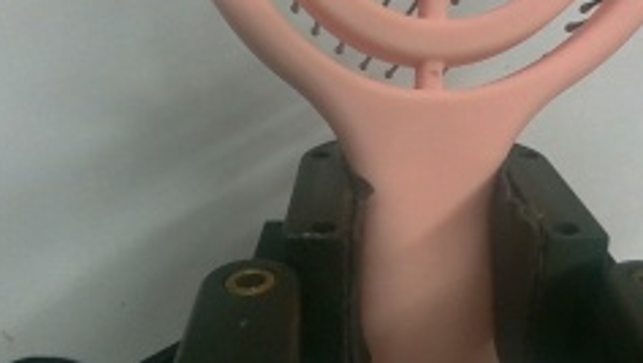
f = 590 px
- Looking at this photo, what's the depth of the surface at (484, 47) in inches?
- The depth is 2.7 inches.
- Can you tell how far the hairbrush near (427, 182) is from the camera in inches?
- Roughly 3.0 inches from the viewpoint.
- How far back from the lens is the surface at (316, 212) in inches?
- Depth: 2.9 inches.
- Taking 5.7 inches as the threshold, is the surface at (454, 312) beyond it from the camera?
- no
